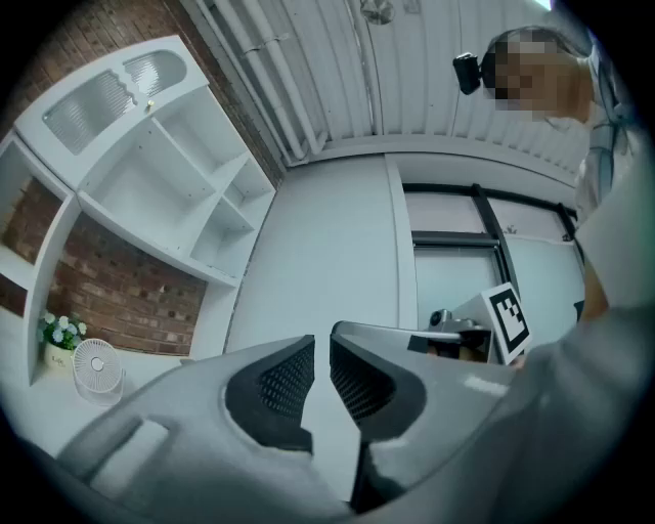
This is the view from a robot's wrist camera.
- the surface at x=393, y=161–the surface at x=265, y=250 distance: 1376 mm
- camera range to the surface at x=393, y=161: 1224 mm
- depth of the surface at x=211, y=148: 625 mm
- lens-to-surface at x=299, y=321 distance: 834 mm
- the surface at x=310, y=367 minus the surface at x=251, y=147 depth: -945 mm
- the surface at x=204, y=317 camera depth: 654 mm
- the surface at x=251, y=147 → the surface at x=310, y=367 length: 1497 mm
